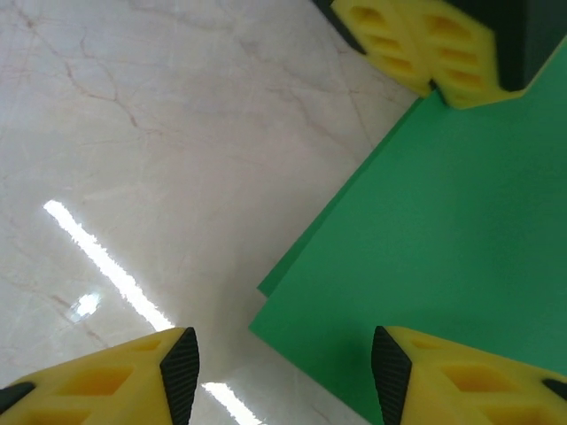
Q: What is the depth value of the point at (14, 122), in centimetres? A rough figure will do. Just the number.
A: 12
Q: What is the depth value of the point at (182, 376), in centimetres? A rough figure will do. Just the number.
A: 8
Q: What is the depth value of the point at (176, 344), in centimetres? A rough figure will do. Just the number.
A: 8
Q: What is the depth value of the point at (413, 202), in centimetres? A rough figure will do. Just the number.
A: 11
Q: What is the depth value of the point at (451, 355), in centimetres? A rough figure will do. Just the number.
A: 7
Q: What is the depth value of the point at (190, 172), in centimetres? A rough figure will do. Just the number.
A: 12
